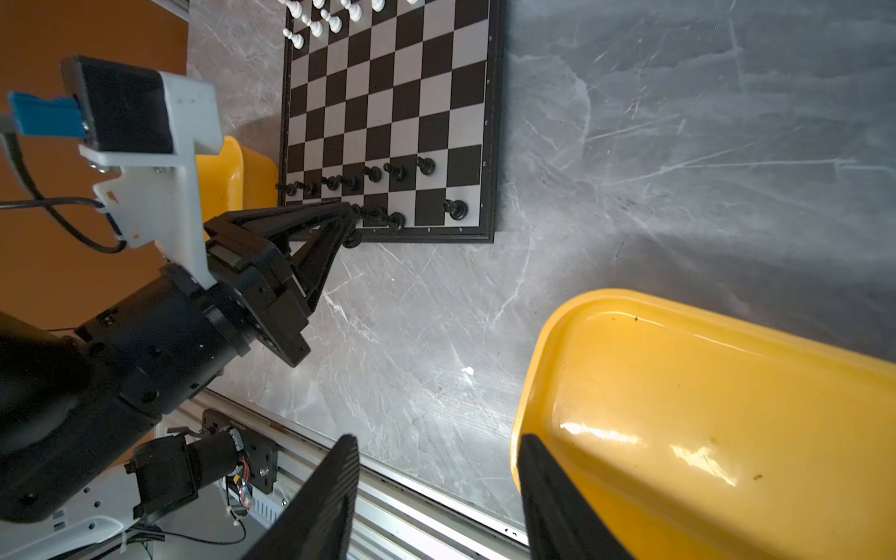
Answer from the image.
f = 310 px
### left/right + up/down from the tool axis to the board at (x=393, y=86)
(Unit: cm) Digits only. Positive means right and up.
(-4.4, +10.2)

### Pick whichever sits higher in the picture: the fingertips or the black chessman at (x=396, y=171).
the black chessman at (x=396, y=171)

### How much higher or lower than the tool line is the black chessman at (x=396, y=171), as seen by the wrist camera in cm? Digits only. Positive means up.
+2.6

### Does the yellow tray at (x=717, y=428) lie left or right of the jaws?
right

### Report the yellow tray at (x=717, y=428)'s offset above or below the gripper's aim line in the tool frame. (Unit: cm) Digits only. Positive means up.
-10.4

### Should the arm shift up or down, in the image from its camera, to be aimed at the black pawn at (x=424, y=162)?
up

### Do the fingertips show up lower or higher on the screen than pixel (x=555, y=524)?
higher

